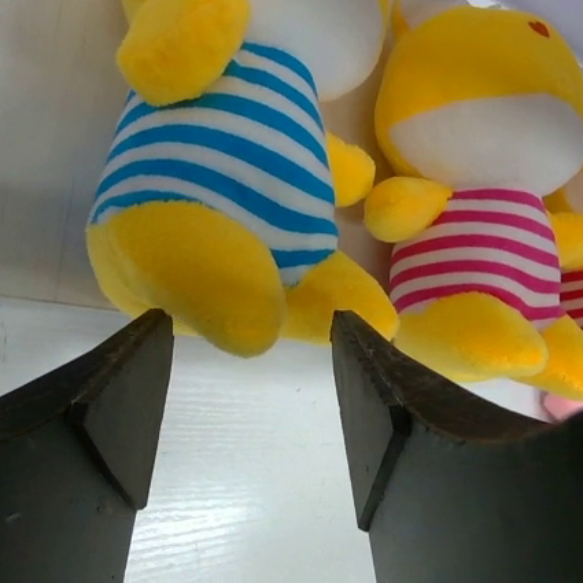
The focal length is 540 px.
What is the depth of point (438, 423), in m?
0.08
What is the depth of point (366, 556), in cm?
33.2
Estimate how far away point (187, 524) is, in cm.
26.5
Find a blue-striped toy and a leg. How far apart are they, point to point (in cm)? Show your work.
Blue-striped toy: at (258, 21), depth ≈ 15.3 cm
Leg: at (196, 266), depth ≈ 13.6 cm
Gap across the image ≈ 7.1 cm
Depth gap = 15.3 − 13.6 = 1.7 cm
Total distance = √(gap across the image² + depth gap²) = √(7.1² + 1.7²) = 7.3 cm
